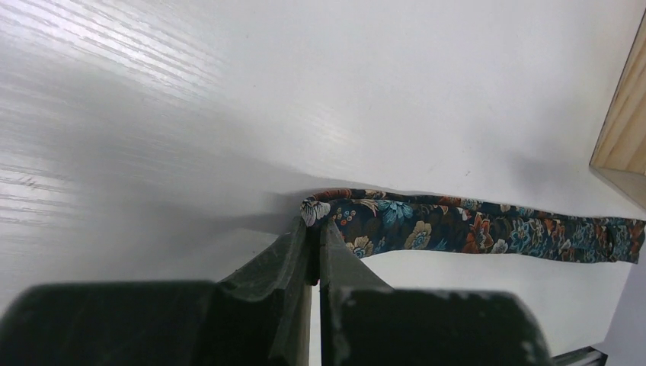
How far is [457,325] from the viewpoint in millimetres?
31

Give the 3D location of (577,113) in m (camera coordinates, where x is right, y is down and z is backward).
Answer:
(0.255, -0.074, -0.333)

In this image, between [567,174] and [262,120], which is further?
[567,174]

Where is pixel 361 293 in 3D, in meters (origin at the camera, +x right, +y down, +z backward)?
(0.003, 0.011, -0.033)

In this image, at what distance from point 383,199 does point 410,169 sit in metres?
0.031

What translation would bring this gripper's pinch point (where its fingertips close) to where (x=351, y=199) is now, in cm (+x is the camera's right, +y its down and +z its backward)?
(1.7, -1.0, -2.2)

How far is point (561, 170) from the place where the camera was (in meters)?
0.341

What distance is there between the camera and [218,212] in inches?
5.59

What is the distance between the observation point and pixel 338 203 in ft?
0.529

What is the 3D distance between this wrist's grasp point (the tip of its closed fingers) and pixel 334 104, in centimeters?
5.9

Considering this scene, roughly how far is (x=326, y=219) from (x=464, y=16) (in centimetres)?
15.9

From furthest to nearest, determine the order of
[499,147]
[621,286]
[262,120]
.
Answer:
[621,286] → [499,147] → [262,120]

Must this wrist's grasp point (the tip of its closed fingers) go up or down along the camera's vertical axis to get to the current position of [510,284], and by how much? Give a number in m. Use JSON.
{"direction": "down", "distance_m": 0.083}

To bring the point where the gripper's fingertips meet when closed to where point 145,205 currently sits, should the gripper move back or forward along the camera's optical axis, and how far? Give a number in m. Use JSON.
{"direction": "back", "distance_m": 0.025}

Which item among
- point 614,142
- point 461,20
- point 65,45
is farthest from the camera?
point 614,142

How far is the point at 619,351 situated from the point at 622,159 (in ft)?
1.750

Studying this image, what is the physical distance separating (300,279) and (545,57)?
0.292 m

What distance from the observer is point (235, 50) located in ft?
0.429

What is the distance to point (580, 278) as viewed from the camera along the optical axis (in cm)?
46.5

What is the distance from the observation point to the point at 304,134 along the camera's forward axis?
0.157 m

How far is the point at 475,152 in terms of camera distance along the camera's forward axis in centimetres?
24.4

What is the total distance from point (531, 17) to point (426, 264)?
20.0 cm

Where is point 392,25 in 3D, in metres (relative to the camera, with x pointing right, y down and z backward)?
(0.034, -0.085, -0.172)

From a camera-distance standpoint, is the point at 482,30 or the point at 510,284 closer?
the point at 482,30

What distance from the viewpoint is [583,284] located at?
1.582ft

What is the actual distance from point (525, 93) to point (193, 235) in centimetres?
26.9

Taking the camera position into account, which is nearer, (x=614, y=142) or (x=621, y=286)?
(x=614, y=142)
